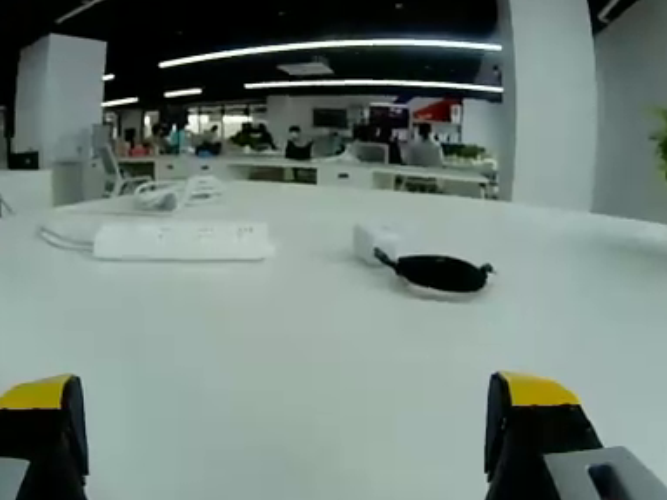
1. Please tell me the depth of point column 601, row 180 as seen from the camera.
The camera is 237.6 centimetres from point column 601, row 180.
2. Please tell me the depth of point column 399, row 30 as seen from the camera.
The camera is 397.0 centimetres from point column 399, row 30.
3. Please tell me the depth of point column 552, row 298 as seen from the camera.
The camera is 34.1 centimetres from point column 552, row 298.
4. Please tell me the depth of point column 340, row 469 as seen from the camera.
The camera is 14.4 centimetres from point column 340, row 469.
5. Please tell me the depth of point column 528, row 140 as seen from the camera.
The camera is 246.4 centimetres from point column 528, row 140.
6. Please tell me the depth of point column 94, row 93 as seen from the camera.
The camera is 357.6 centimetres from point column 94, row 93.
